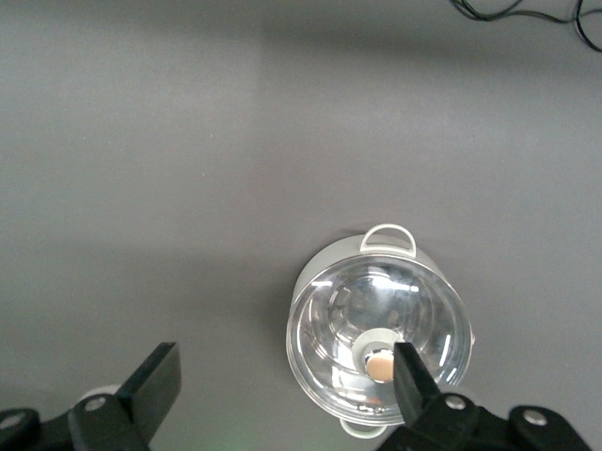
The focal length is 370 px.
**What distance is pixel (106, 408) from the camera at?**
Approximately 106 mm

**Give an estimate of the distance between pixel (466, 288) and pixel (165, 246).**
Approximately 501 mm

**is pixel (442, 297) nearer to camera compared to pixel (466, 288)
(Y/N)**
Y

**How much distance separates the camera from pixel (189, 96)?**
Approximately 568 mm

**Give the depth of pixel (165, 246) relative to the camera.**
Approximately 612 mm

